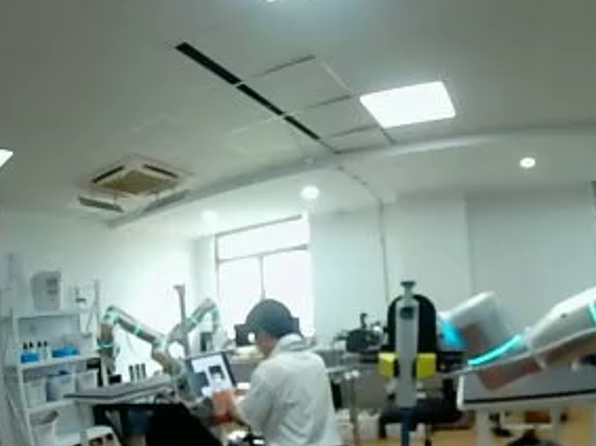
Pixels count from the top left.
Q1. Estimate the distance from the camera to the spot at pixel 268,171. (Unit: meters) Just the number.
A1. 4.42

Q2. Please tell me the depth of the spot at pixel 163,49 as seen from the camera. (Unit: meters) Just the number.
A2. 2.31

Q3. Roughly how far is the spot at pixel 517,38 from the spot at pixel 163,49 in the actual scene? (Unit: meters) Just the number.
A3. 1.96

Q4. How far off is the spot at pixel 274,85 from the spot at pixel 104,400? (Unit: meters) Just the number.
A4. 2.34

Q5. Can you tell me whether the spot at pixel 81,308 or the spot at pixel 104,400 is closer to the camera?
A5. spot at pixel 104,400

Q6. Taking 0.8 m as the threshold, is the spot at pixel 540,3 beyond it from the camera?
A6. Yes.

Q7. What's the camera's distance to the spot at pixel 274,85? (Unit: meters) Just the number.
A7. 2.86

